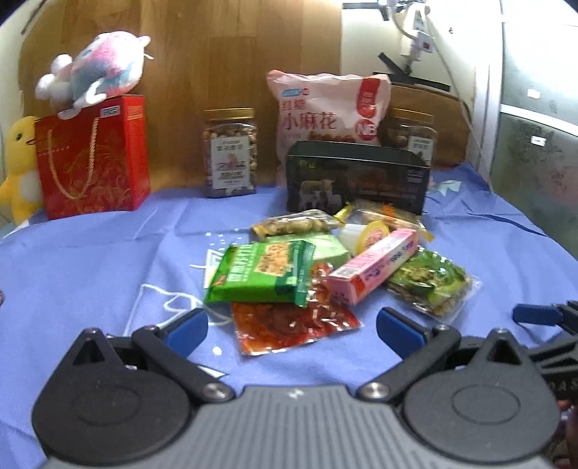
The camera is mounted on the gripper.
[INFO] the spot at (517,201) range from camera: 0.493 meters
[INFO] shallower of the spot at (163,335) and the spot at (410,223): The spot at (163,335)
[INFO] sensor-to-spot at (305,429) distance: 0.047 meters
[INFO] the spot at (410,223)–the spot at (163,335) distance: 0.280 meters
